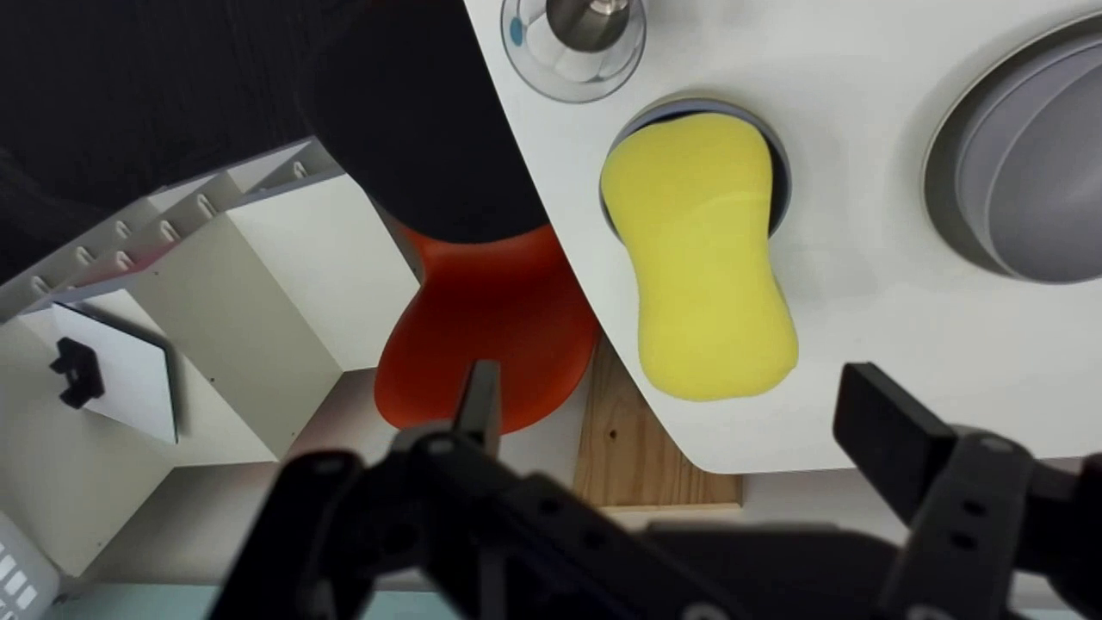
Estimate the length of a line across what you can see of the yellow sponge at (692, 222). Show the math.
Real size ≈ 21.7 cm
Opposite edges: (677, 119), (718, 398)
Size in pixels = √((718 - 677)² + (398 - 119)²) = 282 px
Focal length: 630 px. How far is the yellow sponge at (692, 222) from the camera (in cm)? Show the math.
Distance from the camera = focal length × real size / size in pixels = 630 × 21.7 / 282 = 48.5 cm
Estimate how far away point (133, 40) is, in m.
1.52
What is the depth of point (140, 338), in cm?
106.5
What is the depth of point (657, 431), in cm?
101.2
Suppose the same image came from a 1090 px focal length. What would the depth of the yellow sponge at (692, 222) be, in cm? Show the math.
Distance from the camera = focal length × real size / size in pixels = 1090 × 21.7 / 282 = 83.9 cm
